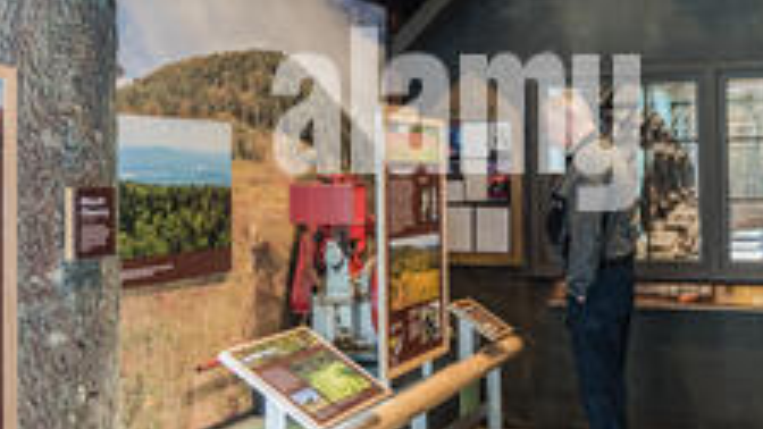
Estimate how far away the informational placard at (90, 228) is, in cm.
203.5
